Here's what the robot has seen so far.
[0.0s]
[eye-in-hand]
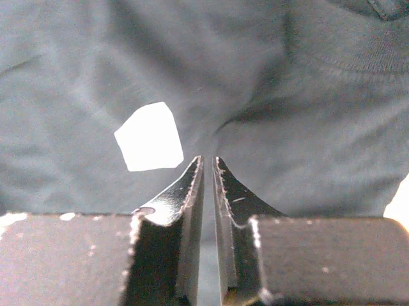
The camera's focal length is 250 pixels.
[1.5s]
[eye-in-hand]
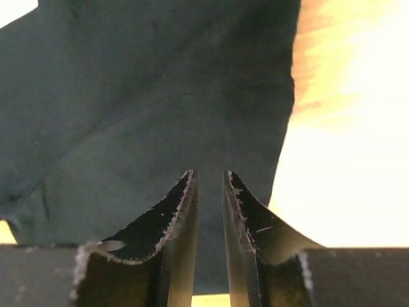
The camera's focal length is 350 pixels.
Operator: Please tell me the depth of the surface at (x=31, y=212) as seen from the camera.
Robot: It's 29.4 centimetres away.
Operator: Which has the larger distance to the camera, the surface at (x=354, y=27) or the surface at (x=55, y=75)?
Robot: The surface at (x=55, y=75) sits farther back.
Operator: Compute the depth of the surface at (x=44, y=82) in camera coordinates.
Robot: Maybe 24.3 centimetres.
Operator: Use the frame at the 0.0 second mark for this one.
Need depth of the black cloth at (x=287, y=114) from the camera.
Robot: Approximately 18.0 centimetres.
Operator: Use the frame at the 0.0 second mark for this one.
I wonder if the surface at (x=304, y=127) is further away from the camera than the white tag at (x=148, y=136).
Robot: no
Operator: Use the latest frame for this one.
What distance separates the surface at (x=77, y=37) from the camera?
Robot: It's roughly 22.4 centimetres from the lens.
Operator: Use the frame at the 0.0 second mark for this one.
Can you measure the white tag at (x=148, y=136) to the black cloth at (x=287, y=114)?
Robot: I'd say 12.1 centimetres.
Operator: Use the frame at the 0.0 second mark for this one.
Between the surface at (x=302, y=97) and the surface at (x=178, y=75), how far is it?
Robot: Somewhere around 9.7 centimetres.
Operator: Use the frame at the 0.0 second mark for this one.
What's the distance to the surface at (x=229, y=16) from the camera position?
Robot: 17.5 centimetres, roughly.
